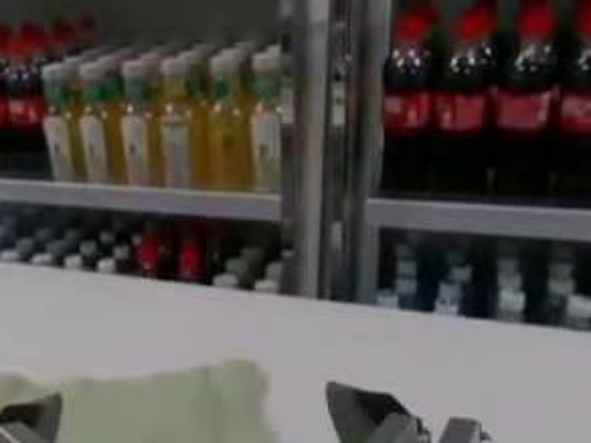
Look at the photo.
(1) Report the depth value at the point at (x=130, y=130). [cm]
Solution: About 104.5 centimeters.
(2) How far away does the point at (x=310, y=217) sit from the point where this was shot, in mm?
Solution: About 905 millimeters.
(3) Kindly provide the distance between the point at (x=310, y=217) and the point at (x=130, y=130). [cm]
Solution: About 34.2 centimeters.
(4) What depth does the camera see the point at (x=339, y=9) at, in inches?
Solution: About 33.2 inches.
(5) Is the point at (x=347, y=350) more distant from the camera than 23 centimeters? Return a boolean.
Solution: True
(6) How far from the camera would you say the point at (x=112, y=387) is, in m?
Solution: About 0.399 meters.
